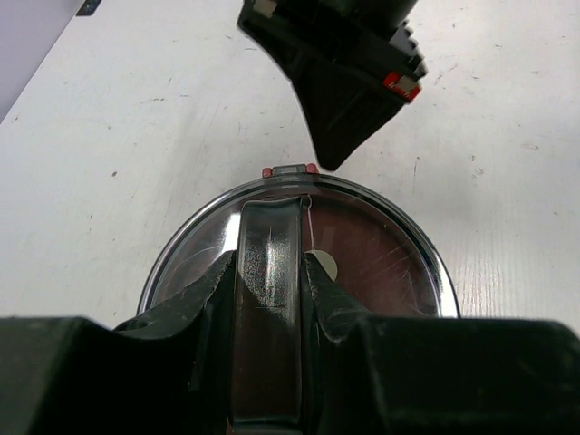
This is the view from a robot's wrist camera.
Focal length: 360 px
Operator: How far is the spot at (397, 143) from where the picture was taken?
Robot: 35.2 centimetres
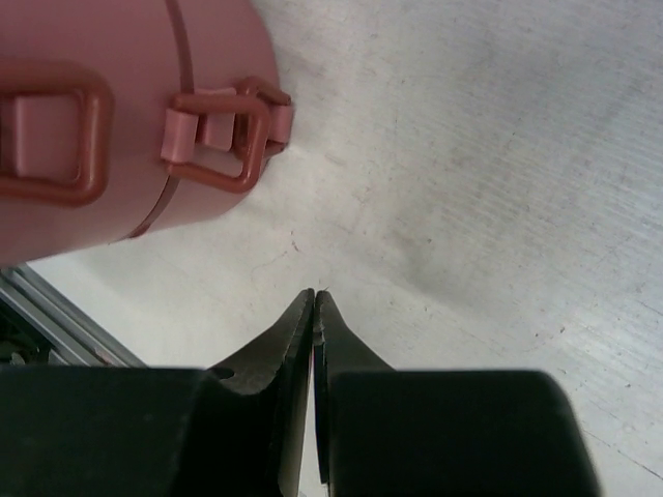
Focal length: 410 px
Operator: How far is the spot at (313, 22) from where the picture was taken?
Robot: 19.4 centimetres
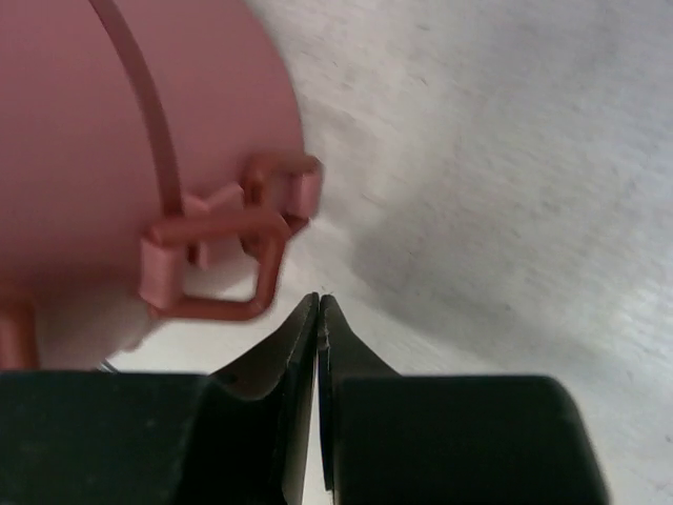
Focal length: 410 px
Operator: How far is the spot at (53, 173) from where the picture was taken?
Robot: 9.0 centimetres
